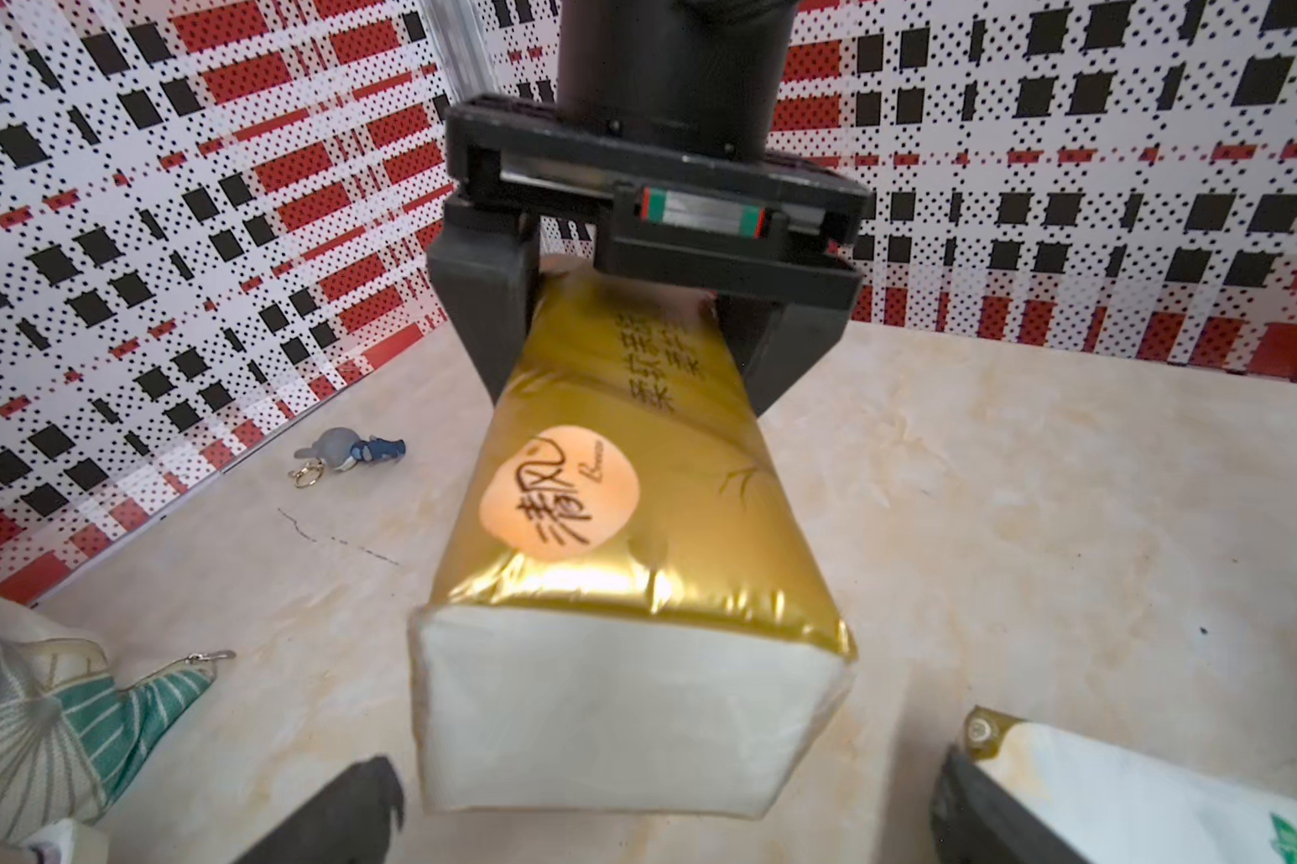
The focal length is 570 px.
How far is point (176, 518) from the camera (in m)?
0.454
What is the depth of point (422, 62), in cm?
58.4
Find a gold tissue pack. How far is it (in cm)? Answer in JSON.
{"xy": [632, 641], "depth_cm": 9.5}
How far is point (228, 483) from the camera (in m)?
0.475
